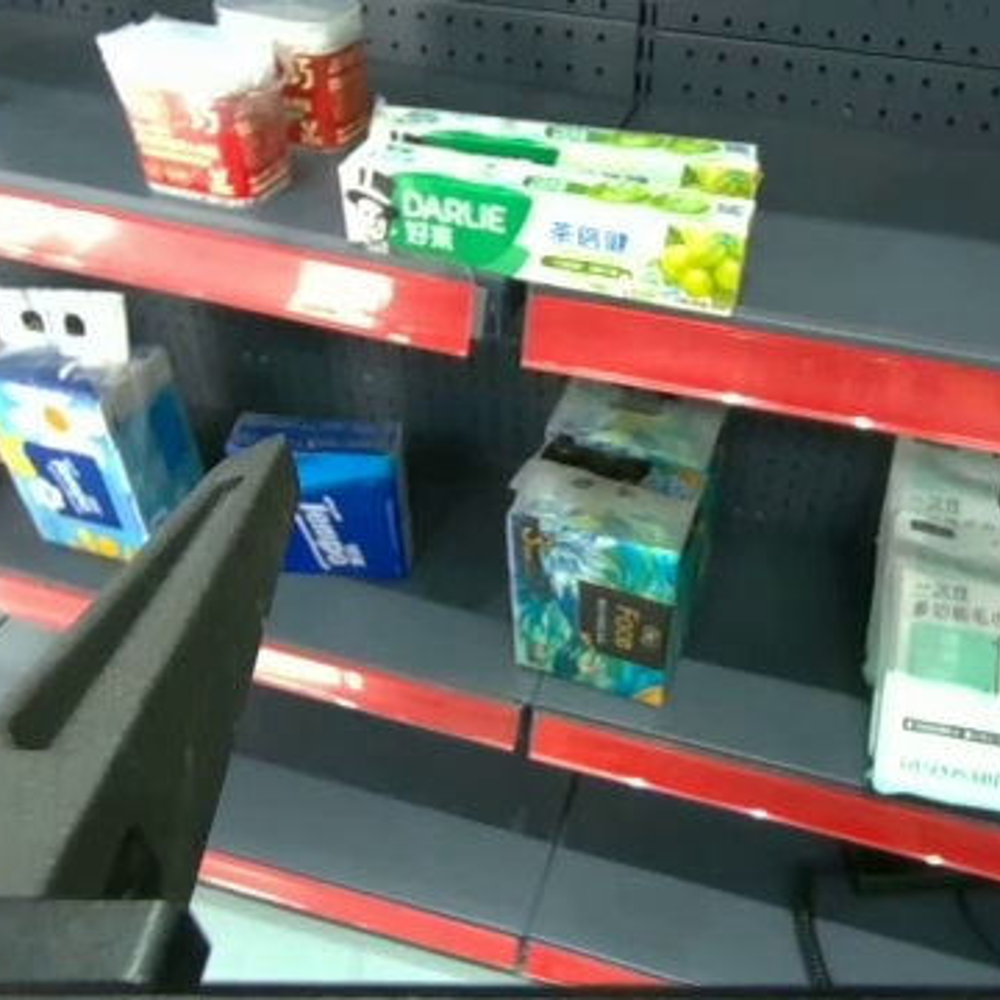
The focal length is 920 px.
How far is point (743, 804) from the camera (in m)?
0.74
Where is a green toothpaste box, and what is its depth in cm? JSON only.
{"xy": [562, 226], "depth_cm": 47.7}
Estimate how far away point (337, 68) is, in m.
0.57
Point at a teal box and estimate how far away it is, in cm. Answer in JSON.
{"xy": [84, 418], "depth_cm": 75.4}
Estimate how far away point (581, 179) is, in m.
0.48
